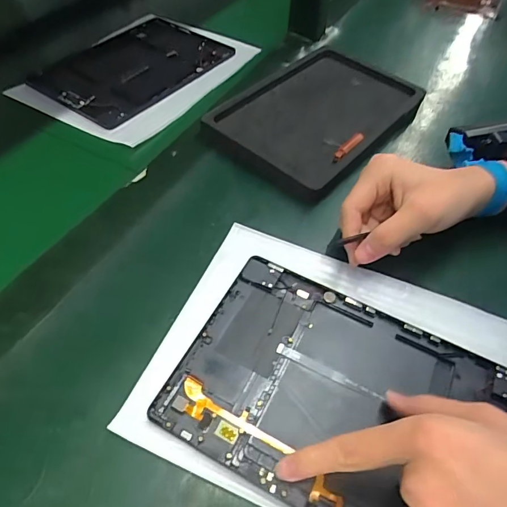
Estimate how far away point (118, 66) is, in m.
0.554
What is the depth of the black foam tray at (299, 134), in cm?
48.9
